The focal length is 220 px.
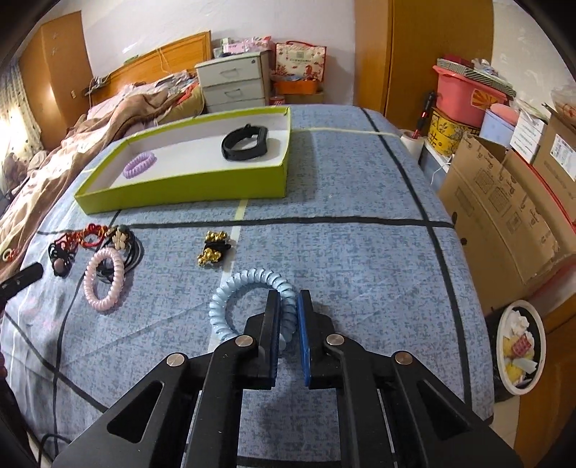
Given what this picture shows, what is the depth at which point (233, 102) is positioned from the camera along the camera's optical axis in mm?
1126

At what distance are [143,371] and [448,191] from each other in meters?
0.733

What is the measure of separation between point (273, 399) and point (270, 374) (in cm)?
4.9

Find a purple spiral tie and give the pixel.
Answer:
[139,163]

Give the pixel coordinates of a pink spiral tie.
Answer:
[104, 279]

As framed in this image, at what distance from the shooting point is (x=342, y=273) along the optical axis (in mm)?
136

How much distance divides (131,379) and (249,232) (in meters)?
0.137

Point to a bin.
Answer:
(520,346)

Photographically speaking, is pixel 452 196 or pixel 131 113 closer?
pixel 452 196

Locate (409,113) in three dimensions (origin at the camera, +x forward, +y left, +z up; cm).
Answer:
(77.0, -56.2, 58.3)

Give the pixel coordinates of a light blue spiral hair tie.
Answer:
(238, 284)

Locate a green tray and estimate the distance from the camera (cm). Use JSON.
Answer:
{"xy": [180, 187], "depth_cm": 17.5}

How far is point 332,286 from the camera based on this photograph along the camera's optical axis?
0.131 meters

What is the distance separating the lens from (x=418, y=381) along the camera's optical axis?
5.0 cm

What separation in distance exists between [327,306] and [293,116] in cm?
28.7

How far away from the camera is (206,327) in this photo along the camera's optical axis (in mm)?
121

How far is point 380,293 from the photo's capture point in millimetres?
125

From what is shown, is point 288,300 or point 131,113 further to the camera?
point 131,113

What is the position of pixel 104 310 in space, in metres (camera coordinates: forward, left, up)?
(0.125, 0.143, -0.054)

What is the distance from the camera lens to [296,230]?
16.0cm

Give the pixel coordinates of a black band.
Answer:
(245,142)

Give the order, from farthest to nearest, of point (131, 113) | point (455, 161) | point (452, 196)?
point (131, 113) > point (452, 196) > point (455, 161)

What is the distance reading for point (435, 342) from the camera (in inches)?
3.94
